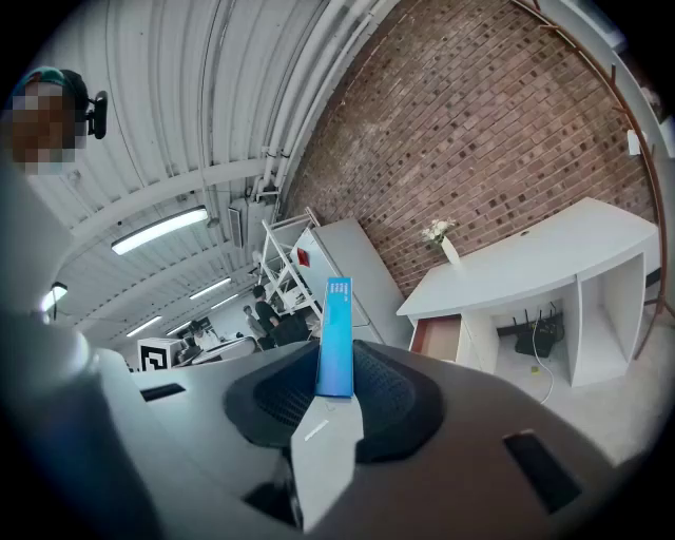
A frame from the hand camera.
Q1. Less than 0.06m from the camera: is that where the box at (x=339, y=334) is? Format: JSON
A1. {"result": false}

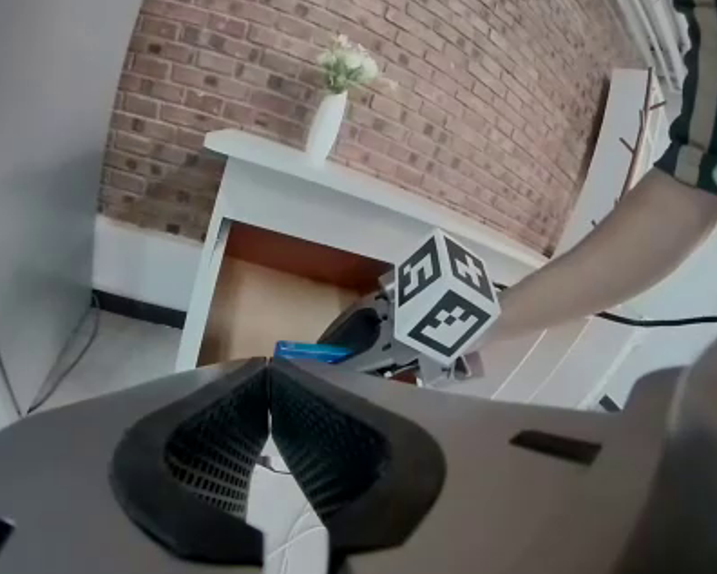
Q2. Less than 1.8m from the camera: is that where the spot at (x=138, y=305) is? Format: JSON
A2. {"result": true}

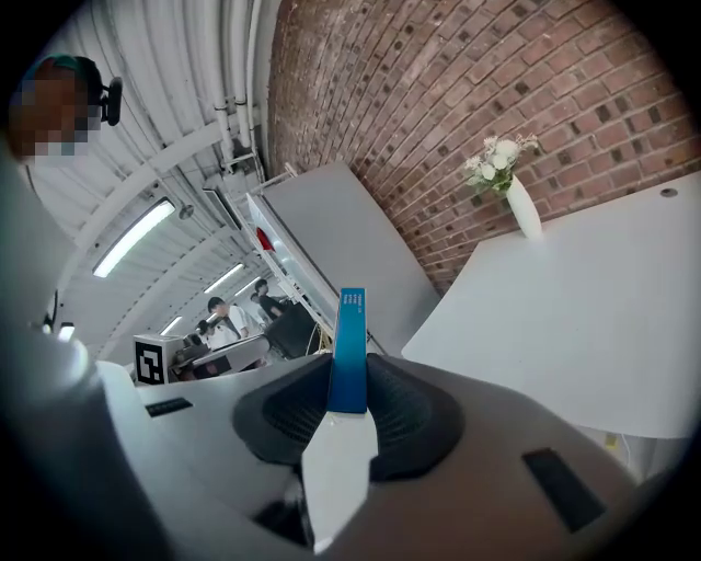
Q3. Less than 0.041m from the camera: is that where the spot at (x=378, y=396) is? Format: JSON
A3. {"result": false}

